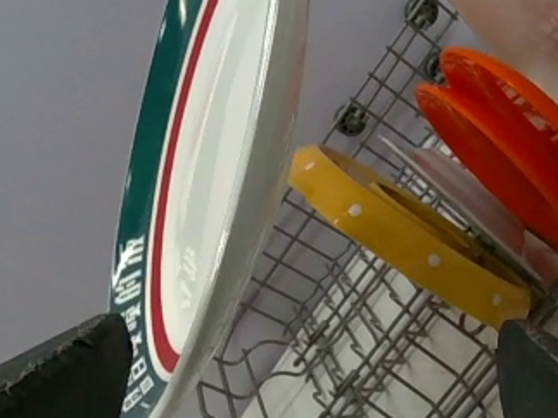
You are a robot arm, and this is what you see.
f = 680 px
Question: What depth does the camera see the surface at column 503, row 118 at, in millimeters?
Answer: 387

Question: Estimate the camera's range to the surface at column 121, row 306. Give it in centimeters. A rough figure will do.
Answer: 28

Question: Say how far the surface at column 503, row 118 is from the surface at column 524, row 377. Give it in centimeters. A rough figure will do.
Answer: 29

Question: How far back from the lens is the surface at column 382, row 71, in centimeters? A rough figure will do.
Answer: 65

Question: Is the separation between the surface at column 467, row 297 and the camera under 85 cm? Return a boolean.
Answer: true

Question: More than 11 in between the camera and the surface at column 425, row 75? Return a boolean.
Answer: true

